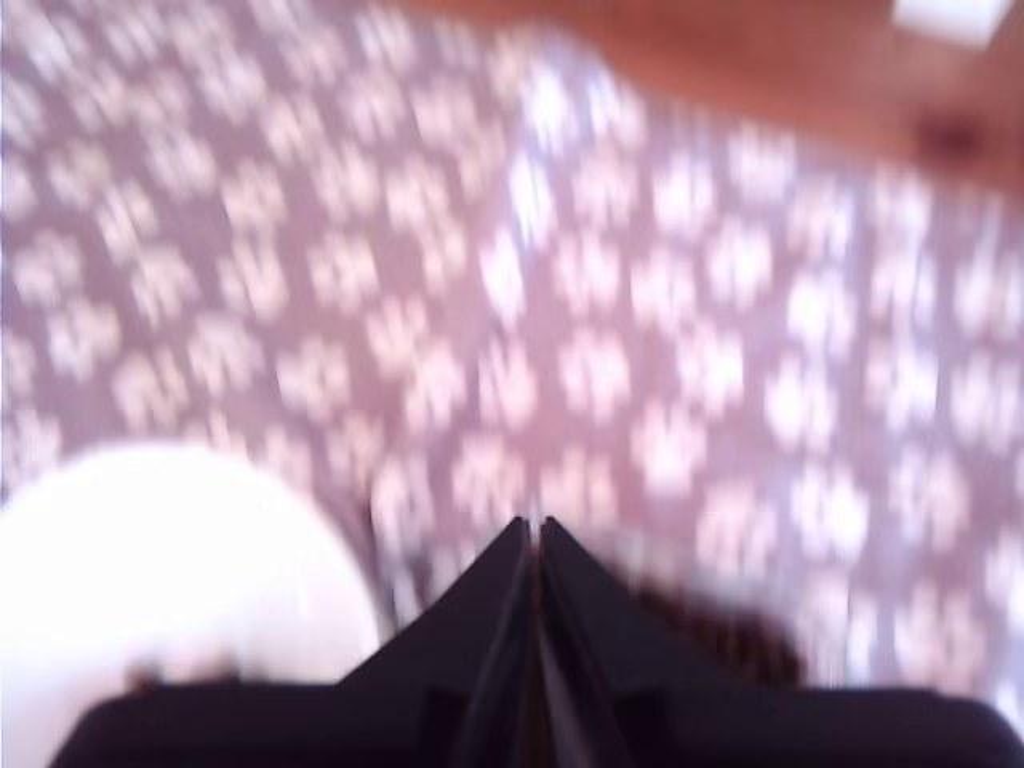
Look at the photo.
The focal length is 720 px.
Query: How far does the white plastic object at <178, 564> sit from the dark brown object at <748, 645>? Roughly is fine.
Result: 18cm.
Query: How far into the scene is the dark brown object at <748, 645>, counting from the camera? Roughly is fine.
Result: 24cm.
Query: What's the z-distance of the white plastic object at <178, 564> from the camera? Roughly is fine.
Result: 22cm.
